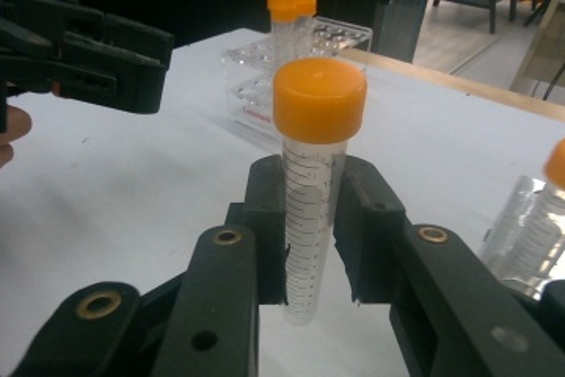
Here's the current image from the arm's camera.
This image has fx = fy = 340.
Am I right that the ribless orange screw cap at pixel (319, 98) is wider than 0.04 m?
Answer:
No
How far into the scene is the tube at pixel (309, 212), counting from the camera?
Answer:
Around 0.08 m
